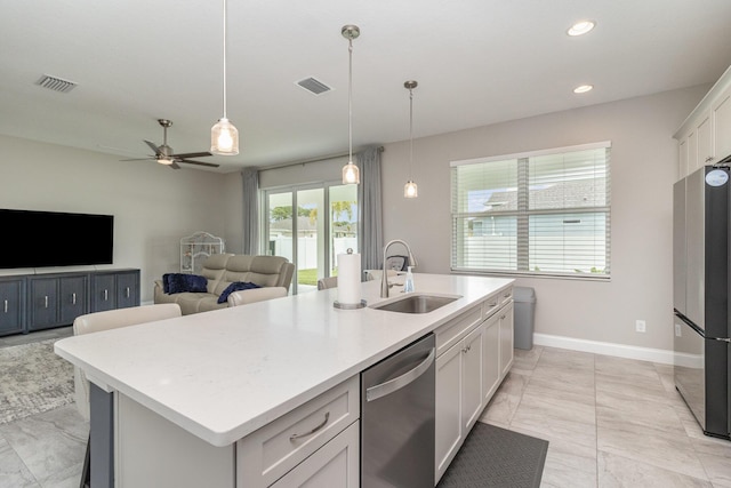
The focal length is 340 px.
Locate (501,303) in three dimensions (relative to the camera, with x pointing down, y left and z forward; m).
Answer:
(0.47, -1.09, 2.75)

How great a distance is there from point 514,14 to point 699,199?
5.59 feet

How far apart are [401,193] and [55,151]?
5372 millimetres

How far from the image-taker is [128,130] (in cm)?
466

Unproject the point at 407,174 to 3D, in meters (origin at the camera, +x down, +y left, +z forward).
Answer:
(-1.03, -0.62, 5.11)

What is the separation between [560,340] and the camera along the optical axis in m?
4.00

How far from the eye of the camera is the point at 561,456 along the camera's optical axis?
2.02 meters

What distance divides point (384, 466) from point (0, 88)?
15.6 feet

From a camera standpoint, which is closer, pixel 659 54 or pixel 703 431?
pixel 703 431

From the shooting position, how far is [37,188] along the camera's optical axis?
5.15 meters

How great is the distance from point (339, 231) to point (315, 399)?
519 cm

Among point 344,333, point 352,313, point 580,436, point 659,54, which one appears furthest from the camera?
point 659,54

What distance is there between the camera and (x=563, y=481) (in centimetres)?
182

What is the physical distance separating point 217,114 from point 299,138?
1276mm

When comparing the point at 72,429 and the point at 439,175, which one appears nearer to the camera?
the point at 72,429

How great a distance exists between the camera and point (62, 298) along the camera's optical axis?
16.3 ft

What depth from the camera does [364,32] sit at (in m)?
2.47

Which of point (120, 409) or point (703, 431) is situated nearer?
point (120, 409)

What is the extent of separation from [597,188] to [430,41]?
2.61 metres

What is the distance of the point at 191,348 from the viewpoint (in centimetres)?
125

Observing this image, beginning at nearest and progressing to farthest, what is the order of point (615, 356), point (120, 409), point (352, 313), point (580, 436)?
point (120, 409), point (352, 313), point (580, 436), point (615, 356)

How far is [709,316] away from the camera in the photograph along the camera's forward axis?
2.16 m

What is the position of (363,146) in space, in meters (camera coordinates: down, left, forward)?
(-1.54, 0.03, 5.46)
